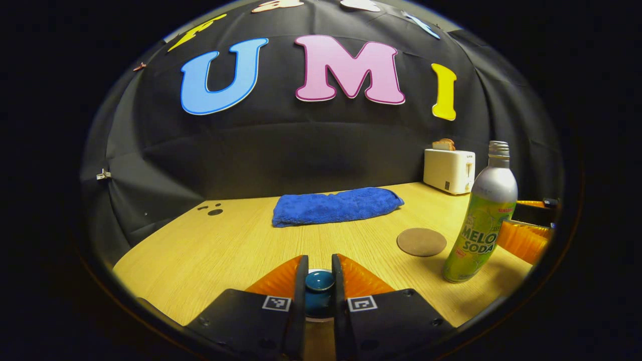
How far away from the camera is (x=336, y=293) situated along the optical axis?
2.99 inches

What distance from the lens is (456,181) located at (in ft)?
1.284

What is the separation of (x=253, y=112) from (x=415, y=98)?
1.845 feet

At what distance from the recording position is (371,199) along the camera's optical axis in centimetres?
41.3

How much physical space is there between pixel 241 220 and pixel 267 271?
0.226 m

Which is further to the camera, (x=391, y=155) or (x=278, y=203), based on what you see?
(x=391, y=155)

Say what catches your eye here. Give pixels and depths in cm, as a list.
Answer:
- lid (319,282): 9.8 cm

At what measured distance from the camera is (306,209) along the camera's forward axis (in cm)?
37.4

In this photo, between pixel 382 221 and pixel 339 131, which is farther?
pixel 339 131

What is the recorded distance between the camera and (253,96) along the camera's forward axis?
0.375 m

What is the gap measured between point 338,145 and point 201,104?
0.478 metres

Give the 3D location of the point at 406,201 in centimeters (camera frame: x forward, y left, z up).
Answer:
(42.3, -25.4, -6.6)

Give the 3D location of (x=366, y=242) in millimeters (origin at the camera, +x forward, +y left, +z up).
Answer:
(257, -81, -122)

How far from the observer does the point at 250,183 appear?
50.2 centimetres

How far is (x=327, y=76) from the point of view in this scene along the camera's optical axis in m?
0.379

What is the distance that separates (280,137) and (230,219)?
308 millimetres

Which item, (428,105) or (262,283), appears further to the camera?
(428,105)

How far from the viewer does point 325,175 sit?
52.1 centimetres
